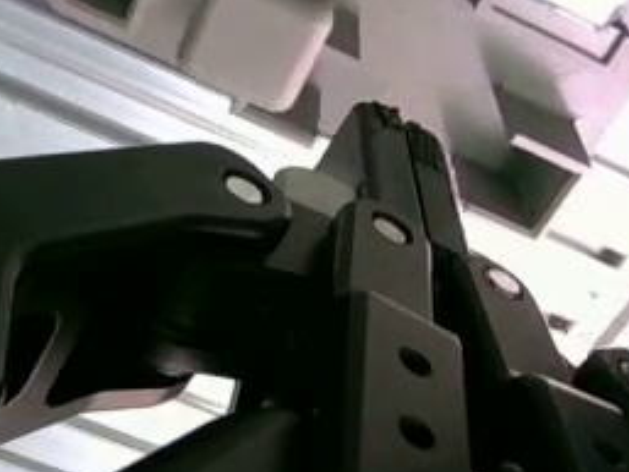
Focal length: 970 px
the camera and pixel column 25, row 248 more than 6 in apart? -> No.
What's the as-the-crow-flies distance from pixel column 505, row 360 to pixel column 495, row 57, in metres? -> Straight-line distance, pixel column 505, row 360 to pixel column 495, row 57: 0.272 m.
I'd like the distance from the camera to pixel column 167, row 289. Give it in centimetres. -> In camera coordinates, pixel column 167, row 289 has a depth of 11.0 cm.
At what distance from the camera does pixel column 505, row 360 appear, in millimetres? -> Looking through the camera, pixel column 505, row 360 is about 111 mm away.
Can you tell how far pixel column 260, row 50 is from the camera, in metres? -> Pixel column 260, row 50 has a depth from the camera of 0.219 m.
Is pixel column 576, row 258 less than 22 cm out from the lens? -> No.
